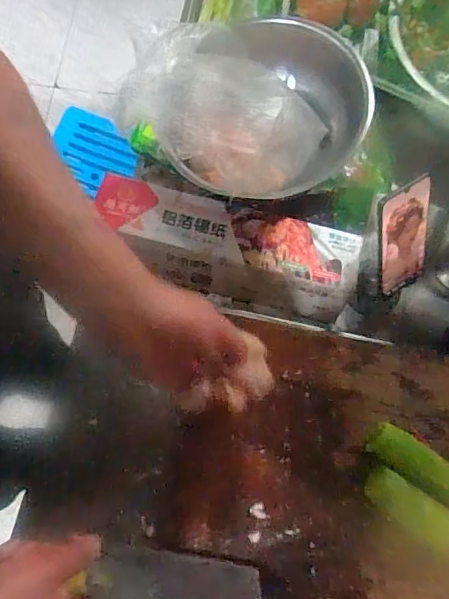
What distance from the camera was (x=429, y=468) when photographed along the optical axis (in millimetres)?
501

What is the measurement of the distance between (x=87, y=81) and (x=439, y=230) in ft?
4.276

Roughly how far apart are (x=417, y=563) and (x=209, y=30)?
601 mm

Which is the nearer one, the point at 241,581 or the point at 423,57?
the point at 241,581

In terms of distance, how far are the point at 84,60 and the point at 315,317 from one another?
133.7cm

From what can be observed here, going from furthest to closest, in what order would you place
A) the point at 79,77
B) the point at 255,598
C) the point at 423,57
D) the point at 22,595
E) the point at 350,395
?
the point at 79,77 > the point at 423,57 > the point at 350,395 > the point at 255,598 > the point at 22,595

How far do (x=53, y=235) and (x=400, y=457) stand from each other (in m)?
0.418

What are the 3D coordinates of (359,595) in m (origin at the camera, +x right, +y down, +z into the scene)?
(0.141, 0.308, 0.483)

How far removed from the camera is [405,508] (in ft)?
1.626

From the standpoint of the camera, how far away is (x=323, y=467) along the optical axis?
1.704 feet

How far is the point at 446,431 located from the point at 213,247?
34.3 centimetres

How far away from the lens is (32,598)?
36.7cm

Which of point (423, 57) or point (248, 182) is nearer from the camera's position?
point (248, 182)

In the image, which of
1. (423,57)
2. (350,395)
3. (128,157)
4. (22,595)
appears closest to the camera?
(22,595)

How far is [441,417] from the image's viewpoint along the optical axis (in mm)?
535

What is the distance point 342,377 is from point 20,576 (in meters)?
0.374

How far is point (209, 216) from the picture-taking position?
580 mm

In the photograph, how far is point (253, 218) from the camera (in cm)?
57.8

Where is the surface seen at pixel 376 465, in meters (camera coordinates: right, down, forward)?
(0.166, 0.181, 0.507)

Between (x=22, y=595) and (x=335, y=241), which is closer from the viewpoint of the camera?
(x=22, y=595)

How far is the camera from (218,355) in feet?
1.353

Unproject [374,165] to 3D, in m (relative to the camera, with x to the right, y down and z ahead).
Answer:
(0.201, -0.179, 0.621)

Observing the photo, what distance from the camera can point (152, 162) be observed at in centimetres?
65.2
